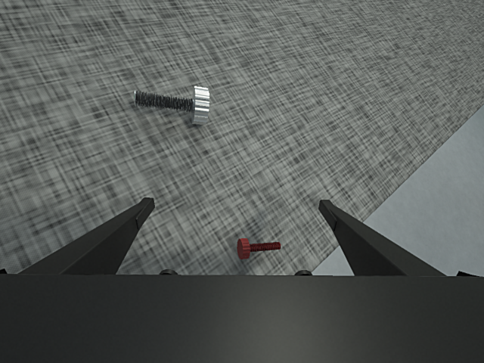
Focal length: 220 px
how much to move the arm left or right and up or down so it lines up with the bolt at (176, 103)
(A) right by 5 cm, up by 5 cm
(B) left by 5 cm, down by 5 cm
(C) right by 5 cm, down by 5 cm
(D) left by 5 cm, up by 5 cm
D
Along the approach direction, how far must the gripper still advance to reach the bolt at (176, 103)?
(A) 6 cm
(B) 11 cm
A
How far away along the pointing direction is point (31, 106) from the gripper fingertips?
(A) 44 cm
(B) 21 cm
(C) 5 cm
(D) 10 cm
C
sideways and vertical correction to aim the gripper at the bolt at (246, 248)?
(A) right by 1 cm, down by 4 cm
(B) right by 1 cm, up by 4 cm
A
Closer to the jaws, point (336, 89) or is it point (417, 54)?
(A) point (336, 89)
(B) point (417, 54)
A
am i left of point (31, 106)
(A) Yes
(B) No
B
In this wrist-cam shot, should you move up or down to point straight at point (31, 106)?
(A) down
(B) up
B
